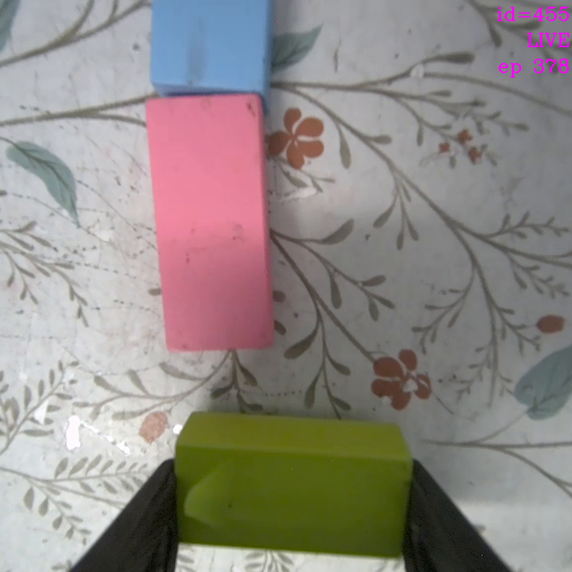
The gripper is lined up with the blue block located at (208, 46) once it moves 2.2 cm to the left and 10.1 cm up.
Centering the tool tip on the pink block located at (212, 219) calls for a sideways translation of 2.2 cm to the left.
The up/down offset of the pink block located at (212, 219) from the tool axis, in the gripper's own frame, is 6.5 cm up.
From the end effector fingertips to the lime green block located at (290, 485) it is 1.3 cm.
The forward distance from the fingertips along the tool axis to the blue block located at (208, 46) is 3.4 cm.
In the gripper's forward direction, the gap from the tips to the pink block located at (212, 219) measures 2.1 cm.
